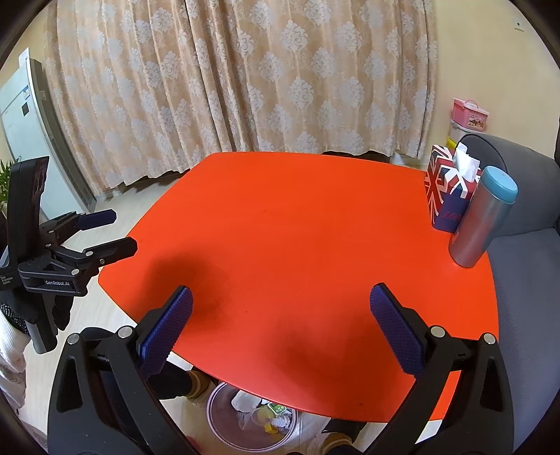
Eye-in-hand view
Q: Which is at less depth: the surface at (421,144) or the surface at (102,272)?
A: Of the two, the surface at (421,144) and the surface at (102,272), the one nearest the camera is the surface at (102,272).
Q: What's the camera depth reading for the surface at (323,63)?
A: The z-distance from the camera to the surface at (323,63) is 33.9 inches.
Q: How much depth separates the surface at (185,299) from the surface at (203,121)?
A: Along the optical axis, the surface at (203,121) is offset behind the surface at (185,299) by 38.9 inches.
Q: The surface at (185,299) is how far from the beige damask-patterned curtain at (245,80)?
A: The 3D distance between the beige damask-patterned curtain at (245,80) and the surface at (185,299) comes to 46.6 inches.
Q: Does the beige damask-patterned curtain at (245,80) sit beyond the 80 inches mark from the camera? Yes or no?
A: no
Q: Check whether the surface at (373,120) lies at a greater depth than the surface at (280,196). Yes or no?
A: yes
